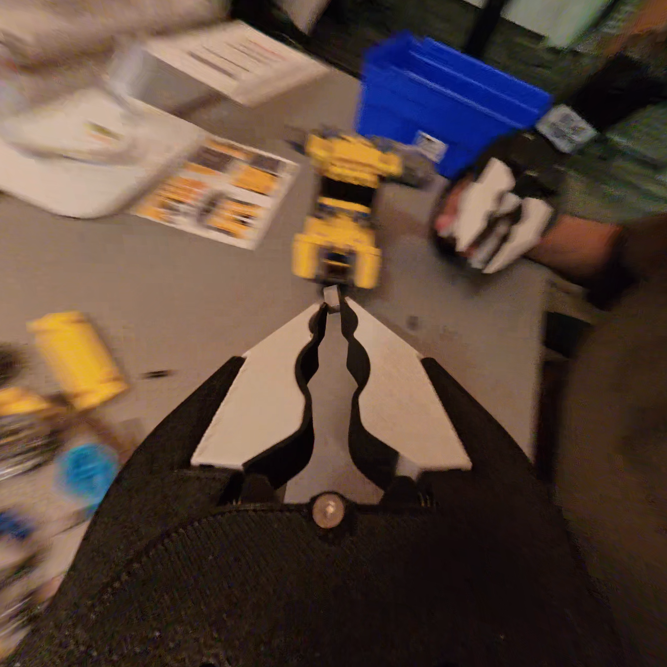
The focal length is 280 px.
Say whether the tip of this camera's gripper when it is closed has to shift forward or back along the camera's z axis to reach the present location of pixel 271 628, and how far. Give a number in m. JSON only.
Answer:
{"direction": "back", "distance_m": 0.113}

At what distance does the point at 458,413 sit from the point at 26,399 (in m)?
0.278

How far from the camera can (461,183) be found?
12.17 inches

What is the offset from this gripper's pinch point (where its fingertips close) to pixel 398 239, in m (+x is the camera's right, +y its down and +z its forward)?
(0.088, -0.113, 0.225)

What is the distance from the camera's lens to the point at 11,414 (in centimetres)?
18.8

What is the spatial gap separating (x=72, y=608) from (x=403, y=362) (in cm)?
8.8

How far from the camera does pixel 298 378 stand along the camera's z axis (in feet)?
0.287

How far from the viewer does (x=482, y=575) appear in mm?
44

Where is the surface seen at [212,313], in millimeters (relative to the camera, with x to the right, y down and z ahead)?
(-116, -19, 266)

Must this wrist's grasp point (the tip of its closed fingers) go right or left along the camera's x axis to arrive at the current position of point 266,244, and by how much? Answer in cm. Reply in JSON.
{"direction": "left", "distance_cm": 7.7}

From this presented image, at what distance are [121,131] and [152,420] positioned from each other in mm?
372

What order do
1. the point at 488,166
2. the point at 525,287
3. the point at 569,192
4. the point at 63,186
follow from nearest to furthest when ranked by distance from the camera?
the point at 488,166 < the point at 63,186 < the point at 525,287 < the point at 569,192

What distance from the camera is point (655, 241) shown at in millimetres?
332

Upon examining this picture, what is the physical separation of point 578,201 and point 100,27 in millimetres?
2951

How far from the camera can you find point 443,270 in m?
0.366

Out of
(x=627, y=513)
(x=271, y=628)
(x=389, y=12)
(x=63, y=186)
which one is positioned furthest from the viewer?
(x=389, y=12)

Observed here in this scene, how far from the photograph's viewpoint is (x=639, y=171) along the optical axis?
2.740 m

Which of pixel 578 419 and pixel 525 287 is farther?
pixel 525 287

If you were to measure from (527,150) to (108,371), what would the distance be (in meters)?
0.406

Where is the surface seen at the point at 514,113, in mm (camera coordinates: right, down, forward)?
(334, -406, 516)

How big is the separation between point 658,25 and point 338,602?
3052mm

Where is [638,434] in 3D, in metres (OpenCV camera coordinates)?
(0.241, 0.079, 0.221)

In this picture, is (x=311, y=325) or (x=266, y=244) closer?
(x=311, y=325)

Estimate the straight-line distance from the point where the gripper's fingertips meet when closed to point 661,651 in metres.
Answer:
0.271

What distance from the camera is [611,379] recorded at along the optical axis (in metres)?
0.265

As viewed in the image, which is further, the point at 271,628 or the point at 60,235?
the point at 60,235

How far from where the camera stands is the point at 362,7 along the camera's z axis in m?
3.280
